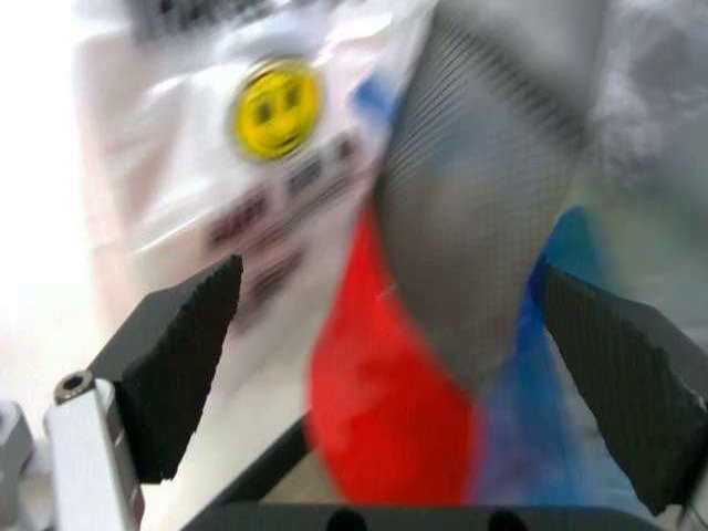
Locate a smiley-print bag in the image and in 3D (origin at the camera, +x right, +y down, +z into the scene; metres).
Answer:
(271, 111), at (-0.076, -0.110, 0.341)

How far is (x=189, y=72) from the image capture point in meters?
0.284

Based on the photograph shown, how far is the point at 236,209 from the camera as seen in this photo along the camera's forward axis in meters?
0.325

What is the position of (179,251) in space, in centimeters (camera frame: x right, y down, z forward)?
(-14.0, -0.9, 29.2)

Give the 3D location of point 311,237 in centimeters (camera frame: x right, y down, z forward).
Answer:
(-4.5, -2.4, 40.4)

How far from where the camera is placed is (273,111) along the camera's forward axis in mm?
343

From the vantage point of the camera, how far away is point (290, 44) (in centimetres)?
34.7

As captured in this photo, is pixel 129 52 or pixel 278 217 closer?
pixel 129 52

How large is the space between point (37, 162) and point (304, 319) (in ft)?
0.864

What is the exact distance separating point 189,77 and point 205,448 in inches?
12.16

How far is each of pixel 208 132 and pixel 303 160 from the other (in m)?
0.103

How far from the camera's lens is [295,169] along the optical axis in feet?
1.209

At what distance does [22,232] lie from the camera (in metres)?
0.272

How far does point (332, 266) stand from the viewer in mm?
441

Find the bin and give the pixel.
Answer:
(486,211)

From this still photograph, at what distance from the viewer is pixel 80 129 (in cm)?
21.8

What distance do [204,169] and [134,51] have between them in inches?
3.12

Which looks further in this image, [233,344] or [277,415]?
[277,415]

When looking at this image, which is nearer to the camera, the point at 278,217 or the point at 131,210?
the point at 131,210
